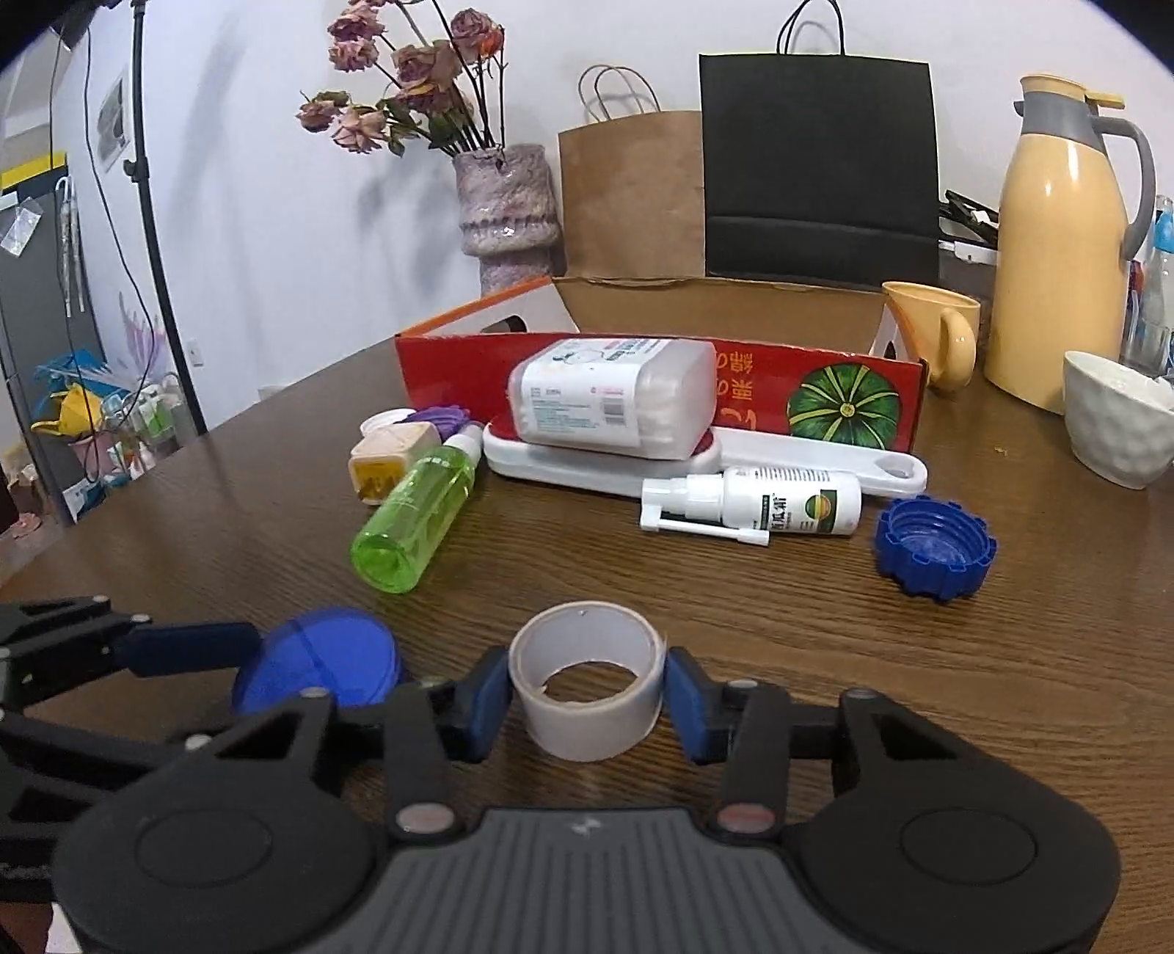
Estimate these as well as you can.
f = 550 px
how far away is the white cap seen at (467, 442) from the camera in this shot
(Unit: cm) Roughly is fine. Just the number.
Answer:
29
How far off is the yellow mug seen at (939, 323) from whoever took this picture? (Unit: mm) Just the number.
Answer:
351
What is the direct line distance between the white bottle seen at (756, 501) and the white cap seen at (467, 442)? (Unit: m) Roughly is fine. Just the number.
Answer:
0.16
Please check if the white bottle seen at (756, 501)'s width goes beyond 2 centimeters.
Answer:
yes
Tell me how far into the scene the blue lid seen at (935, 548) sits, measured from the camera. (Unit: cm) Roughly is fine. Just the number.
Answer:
19
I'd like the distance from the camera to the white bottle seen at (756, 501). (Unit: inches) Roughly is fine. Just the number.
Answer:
9
